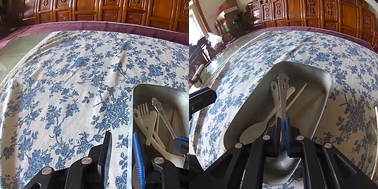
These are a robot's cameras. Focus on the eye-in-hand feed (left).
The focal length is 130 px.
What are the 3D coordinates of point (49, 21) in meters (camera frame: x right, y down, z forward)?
(-0.516, -0.775, 1.206)

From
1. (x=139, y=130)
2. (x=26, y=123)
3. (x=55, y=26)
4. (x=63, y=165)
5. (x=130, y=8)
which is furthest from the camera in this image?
(x=55, y=26)

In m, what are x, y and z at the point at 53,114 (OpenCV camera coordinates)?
(-0.089, 0.041, 0.276)

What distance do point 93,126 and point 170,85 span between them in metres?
0.24

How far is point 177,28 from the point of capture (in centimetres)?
94.5

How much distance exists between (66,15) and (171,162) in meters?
1.41

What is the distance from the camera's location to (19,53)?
0.50 metres

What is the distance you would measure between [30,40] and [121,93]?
0.57m

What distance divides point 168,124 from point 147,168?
19.7 centimetres

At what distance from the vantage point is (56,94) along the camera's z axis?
317 mm

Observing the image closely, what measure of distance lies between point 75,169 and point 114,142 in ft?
0.54

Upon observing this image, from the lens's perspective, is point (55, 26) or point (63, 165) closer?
point (63, 165)

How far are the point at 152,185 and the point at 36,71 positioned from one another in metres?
0.42

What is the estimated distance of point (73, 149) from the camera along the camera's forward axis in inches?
8.73

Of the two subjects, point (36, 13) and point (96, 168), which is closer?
point (96, 168)

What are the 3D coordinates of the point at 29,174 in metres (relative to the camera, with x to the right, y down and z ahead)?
(-0.128, 0.137, 0.188)

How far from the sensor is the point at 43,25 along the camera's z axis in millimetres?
1134

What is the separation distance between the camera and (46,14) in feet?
3.84

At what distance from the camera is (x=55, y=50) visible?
476mm

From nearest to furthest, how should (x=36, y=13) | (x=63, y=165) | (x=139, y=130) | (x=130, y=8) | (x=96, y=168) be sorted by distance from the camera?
(x=96, y=168), (x=63, y=165), (x=139, y=130), (x=130, y=8), (x=36, y=13)

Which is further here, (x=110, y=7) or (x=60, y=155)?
(x=110, y=7)

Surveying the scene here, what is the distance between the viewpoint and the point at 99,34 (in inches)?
22.03

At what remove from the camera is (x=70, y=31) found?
23.57 inches
